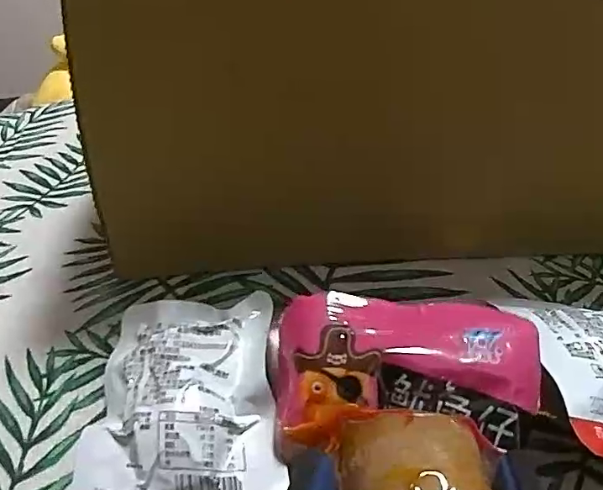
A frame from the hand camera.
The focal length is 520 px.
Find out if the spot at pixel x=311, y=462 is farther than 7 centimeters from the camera Yes
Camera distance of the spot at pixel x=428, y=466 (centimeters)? ~10.3 centimeters
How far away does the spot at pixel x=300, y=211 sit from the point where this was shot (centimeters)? ~19.6 centimeters
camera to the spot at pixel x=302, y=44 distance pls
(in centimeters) ~15.4 centimeters
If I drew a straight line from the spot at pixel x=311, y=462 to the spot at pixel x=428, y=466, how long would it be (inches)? ~1.0 inches
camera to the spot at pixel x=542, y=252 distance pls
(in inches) ~8.6 inches
